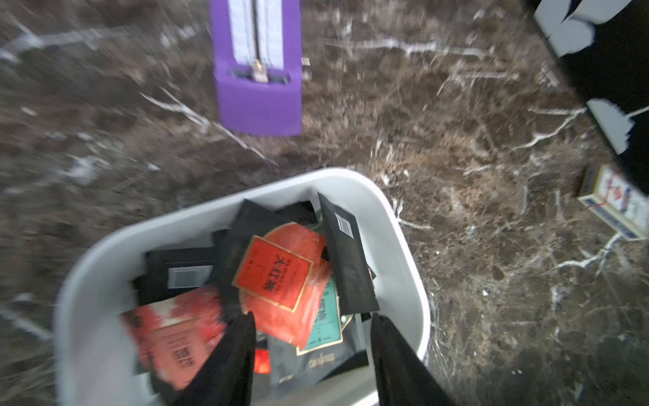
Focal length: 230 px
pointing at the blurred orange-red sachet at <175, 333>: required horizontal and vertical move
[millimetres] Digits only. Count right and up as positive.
[-107, -74]
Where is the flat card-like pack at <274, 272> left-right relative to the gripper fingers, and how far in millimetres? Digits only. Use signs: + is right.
-35
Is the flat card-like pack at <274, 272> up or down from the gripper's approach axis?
down
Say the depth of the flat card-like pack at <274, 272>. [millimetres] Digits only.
176
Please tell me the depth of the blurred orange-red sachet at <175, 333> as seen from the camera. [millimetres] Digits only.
170
